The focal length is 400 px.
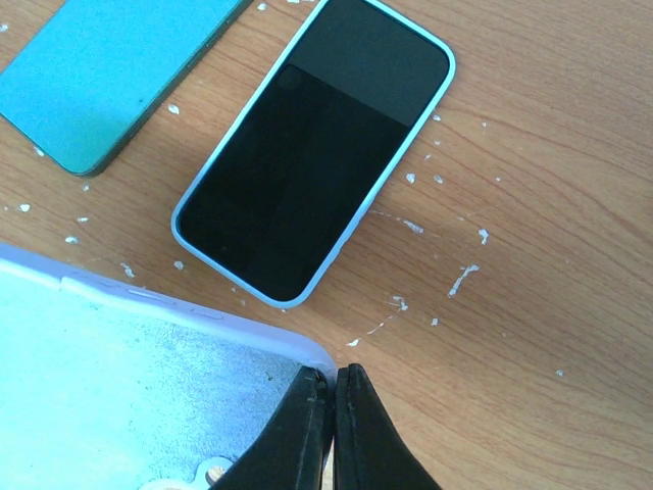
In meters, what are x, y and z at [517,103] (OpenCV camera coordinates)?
(0.097, -0.071, 0.201)

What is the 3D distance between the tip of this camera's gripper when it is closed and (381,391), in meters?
0.106

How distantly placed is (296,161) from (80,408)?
0.127 meters

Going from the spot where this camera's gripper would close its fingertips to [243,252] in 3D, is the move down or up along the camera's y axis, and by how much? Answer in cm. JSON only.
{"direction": "up", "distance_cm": 2.8}

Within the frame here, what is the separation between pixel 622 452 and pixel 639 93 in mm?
176

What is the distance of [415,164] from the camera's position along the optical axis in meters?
0.200

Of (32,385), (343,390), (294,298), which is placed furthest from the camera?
(294,298)

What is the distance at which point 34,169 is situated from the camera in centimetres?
20.3

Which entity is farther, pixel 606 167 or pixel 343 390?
pixel 606 167

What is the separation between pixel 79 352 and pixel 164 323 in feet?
0.095

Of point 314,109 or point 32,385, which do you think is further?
point 314,109

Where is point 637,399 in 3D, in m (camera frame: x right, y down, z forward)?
(0.148, 0.075, 0.188)

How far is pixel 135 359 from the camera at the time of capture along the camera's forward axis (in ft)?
0.356

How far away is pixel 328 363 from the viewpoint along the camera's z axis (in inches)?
3.59

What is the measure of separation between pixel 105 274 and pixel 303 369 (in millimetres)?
153

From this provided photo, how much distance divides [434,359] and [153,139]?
0.584ft

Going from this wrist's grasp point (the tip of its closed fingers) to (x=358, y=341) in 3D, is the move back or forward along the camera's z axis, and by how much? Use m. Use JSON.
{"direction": "forward", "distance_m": 0.097}

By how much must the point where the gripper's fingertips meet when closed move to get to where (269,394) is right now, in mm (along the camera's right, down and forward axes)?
(-16, 7, 8)

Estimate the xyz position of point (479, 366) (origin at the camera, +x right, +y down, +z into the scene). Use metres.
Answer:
(0.074, 0.060, 0.191)

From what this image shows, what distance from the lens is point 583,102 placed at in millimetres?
201

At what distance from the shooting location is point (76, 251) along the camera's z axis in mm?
199

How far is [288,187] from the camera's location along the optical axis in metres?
0.188

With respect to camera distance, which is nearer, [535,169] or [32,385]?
[32,385]

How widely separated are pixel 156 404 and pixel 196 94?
6.10 inches

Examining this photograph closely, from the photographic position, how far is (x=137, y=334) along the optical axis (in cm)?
10.7

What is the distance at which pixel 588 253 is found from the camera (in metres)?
0.194

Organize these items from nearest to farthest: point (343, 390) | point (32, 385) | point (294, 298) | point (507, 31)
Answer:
point (343, 390) → point (32, 385) → point (294, 298) → point (507, 31)
